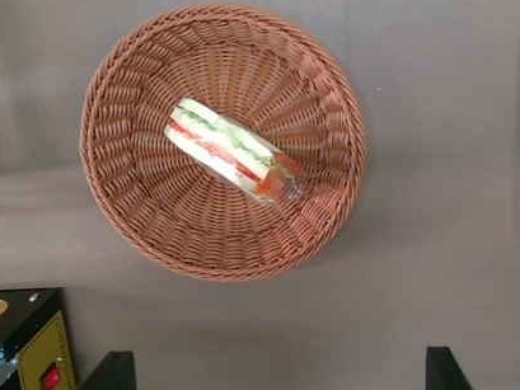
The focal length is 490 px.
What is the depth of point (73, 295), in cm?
60.9
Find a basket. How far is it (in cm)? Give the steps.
Pixel: (235, 59)
Edge pixels: (82, 142), (364, 142)
Size in the image = 364 - 82 = 282 px
True size: about 29.1 cm
Depth = focal length * true size / size in the image = 490 * 29.1 / 282 = 50.6 cm
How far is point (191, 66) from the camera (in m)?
0.53
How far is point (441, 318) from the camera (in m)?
0.62
